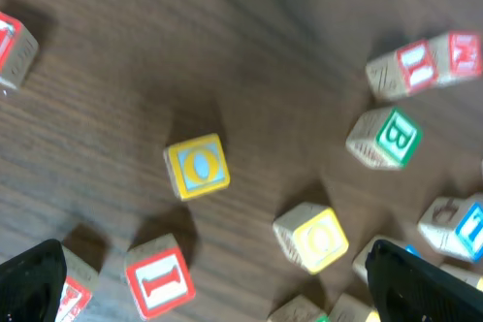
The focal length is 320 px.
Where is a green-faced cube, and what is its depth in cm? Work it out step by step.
Location: (384, 137)
Edge pixels: (359, 120), (410, 158)
Span in pixels = √((410 − 359)² + (158 − 120)²) = 64 px
Actual span ≈ 4.2 cm
Depth = focal length × actual span / span in pixels = 320 × 4.2 / 64 = 21.0 cm
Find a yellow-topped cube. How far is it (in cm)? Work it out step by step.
Location: (195, 160)
Edge pixels: (189, 141), (204, 193)
Span in pixels = √((204 − 189)² + (193 − 141)²) = 54 px
Actual span ≈ 3.0 cm
Depth = focal length × actual span / span in pixels = 320 × 3.0 / 54 = 17.8 cm
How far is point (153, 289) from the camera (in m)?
0.164
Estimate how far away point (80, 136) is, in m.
0.186
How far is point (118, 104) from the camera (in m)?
0.193
